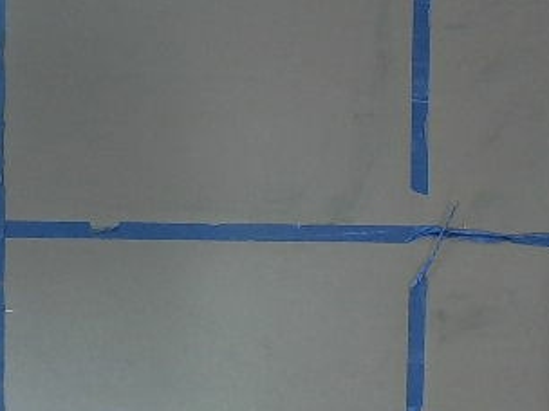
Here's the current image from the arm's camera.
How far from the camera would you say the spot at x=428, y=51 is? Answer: It's roughly 48.0 centimetres from the lens.
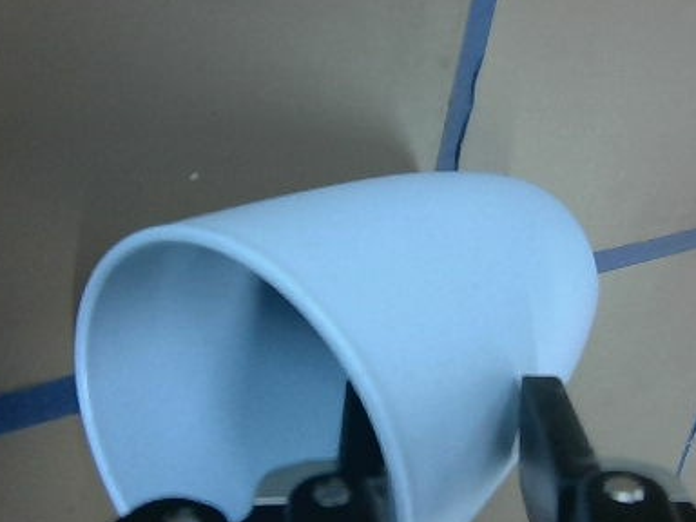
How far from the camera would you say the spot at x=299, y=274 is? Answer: It's roughly 13.8 centimetres from the lens.
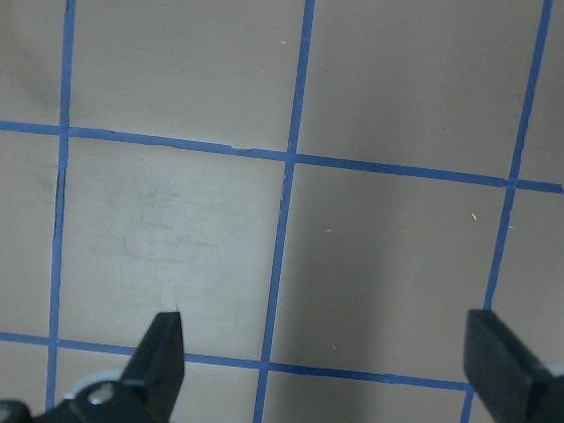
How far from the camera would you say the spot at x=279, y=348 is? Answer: It's roughly 51.5 centimetres from the lens.
